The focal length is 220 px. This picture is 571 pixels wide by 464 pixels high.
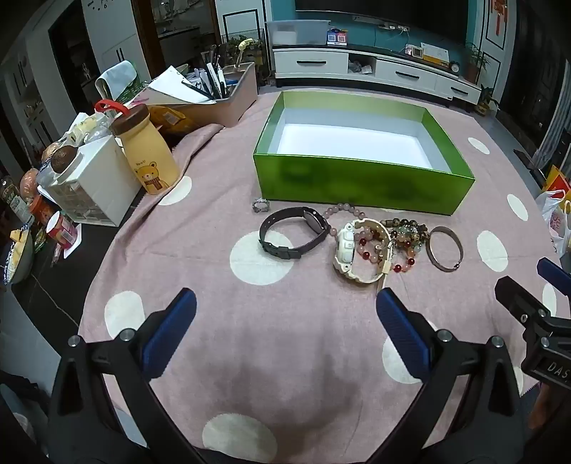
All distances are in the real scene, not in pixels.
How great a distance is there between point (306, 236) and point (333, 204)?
0.060 meters

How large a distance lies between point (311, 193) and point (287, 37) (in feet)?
5.695

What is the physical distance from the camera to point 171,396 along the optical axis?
14.8cm

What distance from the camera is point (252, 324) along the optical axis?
0.643ft

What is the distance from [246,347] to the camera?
0.599 feet

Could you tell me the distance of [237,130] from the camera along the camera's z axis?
403 millimetres

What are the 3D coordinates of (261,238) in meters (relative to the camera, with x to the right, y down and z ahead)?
(-0.026, 0.013, 0.238)

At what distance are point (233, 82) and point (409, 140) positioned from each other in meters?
0.400

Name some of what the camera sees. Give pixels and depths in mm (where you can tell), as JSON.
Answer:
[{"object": "cream watch", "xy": [353, 250], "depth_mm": 194}, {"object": "pink cloth", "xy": [213, 221], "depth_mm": 272}, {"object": "open green box", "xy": [360, 178], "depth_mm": 231}, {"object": "bear-printed bottle", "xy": [150, 160], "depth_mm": 269}, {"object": "black watch", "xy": [296, 232], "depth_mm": 255}, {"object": "small ring", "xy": [260, 205]}]

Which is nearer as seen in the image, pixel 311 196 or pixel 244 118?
pixel 311 196

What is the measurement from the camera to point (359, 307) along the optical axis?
19.8cm

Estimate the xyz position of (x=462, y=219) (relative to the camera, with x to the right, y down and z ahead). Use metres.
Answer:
(0.261, -0.010, 0.246)

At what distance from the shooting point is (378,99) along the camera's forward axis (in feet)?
1.048

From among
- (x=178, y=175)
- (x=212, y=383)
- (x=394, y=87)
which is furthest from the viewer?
(x=394, y=87)

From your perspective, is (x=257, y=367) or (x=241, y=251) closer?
(x=257, y=367)

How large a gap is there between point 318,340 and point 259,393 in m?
0.076

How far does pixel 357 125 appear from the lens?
372mm

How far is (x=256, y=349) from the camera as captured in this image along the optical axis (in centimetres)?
18.2
